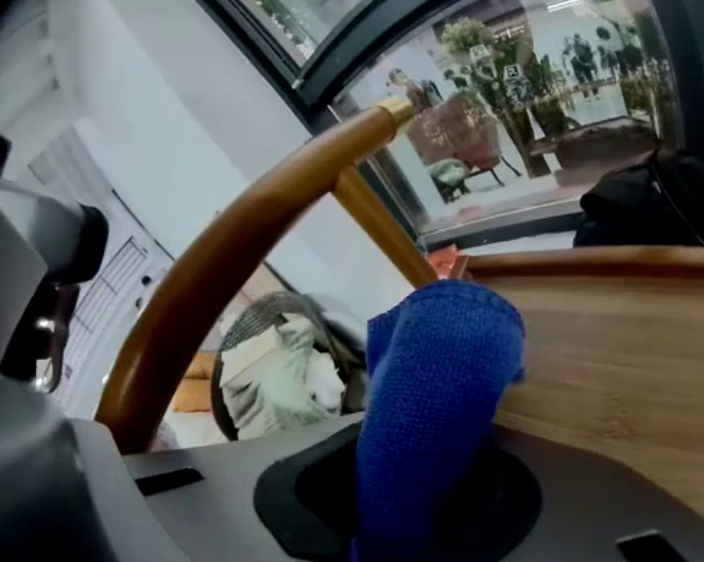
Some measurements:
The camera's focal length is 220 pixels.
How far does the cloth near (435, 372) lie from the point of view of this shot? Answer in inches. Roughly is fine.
2 in

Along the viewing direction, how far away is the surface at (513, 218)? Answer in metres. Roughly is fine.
0.49 m

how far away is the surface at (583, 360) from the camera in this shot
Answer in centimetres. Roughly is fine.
6 cm

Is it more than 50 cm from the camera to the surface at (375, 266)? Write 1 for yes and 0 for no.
1

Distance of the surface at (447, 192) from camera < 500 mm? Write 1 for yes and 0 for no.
0

